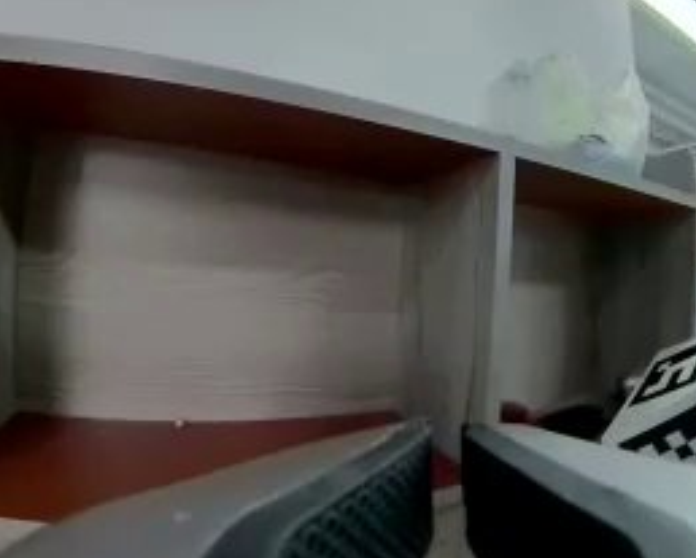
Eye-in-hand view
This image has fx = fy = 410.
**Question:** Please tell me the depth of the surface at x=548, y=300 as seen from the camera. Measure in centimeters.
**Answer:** About 41.1 centimeters

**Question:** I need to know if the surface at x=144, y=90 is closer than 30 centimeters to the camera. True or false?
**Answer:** True

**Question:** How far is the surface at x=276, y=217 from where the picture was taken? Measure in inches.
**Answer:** About 12.5 inches

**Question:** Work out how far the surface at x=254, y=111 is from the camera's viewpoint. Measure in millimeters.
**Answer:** About 204 millimeters

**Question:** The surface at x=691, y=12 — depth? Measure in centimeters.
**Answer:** About 120.3 centimeters

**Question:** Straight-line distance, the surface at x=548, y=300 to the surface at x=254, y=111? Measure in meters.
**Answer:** About 0.357 meters

